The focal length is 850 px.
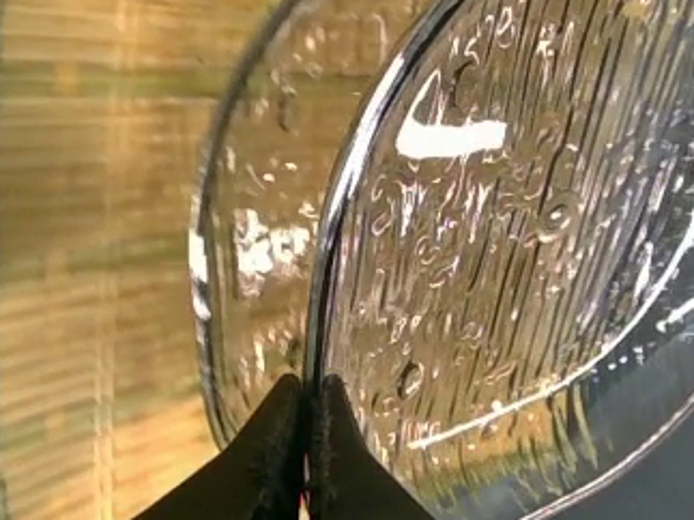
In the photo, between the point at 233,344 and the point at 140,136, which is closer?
the point at 140,136

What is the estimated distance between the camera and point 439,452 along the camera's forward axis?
18.4 cm

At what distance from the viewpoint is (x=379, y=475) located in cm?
9.5

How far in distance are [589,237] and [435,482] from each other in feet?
0.209

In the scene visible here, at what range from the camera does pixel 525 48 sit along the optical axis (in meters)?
0.154

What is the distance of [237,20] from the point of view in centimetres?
16.3

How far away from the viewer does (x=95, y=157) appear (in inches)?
5.98

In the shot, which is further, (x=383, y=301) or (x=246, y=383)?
(x=246, y=383)

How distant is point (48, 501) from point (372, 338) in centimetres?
7.4

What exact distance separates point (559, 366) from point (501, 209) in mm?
50

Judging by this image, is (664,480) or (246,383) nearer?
(246,383)

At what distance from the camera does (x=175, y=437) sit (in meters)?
0.190

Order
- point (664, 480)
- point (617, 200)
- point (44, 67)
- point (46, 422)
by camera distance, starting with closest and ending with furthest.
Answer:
point (44, 67) → point (46, 422) → point (617, 200) → point (664, 480)

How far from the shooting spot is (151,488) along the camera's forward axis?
0.189 meters

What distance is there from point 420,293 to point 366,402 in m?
0.024

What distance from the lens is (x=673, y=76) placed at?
17.7 cm

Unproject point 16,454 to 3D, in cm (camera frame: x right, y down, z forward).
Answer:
(-6.4, 3.7, 16.0)

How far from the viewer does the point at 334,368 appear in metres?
0.146

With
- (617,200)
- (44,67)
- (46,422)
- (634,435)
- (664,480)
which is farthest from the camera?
(664,480)

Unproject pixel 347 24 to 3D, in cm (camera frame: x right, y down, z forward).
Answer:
(0.0, -5.0, 18.1)

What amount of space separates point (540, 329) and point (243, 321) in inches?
2.59

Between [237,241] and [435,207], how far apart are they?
4.4cm

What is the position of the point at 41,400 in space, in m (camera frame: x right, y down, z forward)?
(-0.058, 0.027, 0.160)
